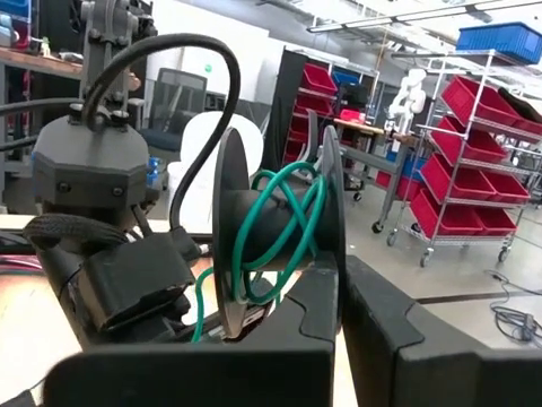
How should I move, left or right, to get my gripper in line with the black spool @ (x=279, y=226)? Left.
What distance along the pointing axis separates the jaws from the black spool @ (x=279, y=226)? About 0.9 centimeters.
